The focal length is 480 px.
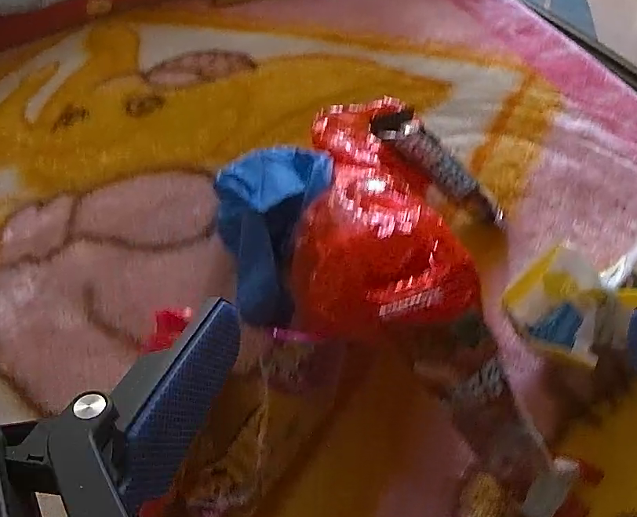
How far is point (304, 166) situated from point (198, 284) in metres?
0.07

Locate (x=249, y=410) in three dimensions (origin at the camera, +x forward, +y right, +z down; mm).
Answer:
(156, -25, 51)

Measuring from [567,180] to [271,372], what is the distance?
19.5 centimetres

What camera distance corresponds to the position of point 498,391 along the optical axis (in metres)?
0.12

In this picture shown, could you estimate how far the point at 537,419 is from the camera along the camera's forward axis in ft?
0.54

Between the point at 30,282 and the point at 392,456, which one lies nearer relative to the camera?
the point at 392,456

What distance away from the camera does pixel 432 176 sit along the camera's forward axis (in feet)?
0.70

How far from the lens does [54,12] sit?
350 mm

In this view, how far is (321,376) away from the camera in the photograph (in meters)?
0.16

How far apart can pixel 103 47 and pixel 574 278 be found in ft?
1.21

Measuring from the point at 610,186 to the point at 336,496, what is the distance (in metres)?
0.22

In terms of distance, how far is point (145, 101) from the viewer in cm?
29.1

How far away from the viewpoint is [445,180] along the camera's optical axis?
8.40 inches

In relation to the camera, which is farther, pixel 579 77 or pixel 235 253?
pixel 579 77

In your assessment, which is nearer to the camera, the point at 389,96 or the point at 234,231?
the point at 234,231

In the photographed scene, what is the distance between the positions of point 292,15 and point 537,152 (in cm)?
23.6

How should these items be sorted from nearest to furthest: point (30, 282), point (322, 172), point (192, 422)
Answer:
1. point (192, 422)
2. point (322, 172)
3. point (30, 282)

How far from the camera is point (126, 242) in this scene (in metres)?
0.22

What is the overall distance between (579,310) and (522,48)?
0.27 m

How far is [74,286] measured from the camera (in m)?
0.21

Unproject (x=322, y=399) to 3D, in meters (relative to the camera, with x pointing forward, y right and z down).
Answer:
(0.162, 0.000, 0.048)

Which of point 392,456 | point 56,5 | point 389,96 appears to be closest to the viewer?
point 392,456

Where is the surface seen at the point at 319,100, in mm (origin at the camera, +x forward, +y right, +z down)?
(288, -1, -97)
